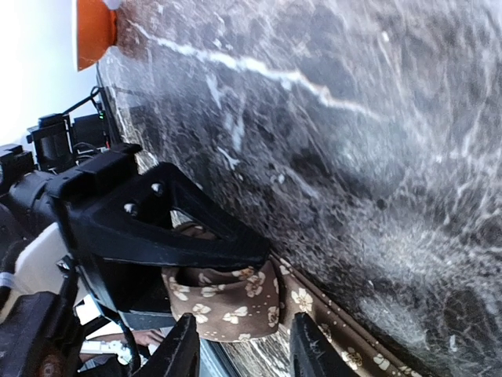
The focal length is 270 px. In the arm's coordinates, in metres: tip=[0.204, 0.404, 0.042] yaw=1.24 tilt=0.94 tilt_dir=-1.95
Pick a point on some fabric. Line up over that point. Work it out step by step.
Fabric: pixel (241, 305)
Going straight down, the gripper lands at: (296, 294)
Error right in the picture ~ -0.012 m
Error up in the picture ~ -0.002 m
Picture right, in the arm's axes = (cos(yaw), sin(yaw)) = (cos(1.24), sin(1.24)) = (0.325, 0.946)
Picture up, in the arm's axes = (-sin(yaw), cos(yaw)) = (-0.946, 0.325)
Move = error right * picture right + error up * picture up = -0.012 * (0.325, 0.946) + (-0.002) * (-0.946, 0.325) = (-0.002, -0.012) m
Goal = tip + move = (0.204, 0.404) + (-0.002, -0.012) = (0.202, 0.392) m
Length of the move = sqrt((-0.002)**2 + (-0.012)**2) = 0.012 m
Lined up to begin with (within 0.02 m)? 0.012 < 0.02, so yes
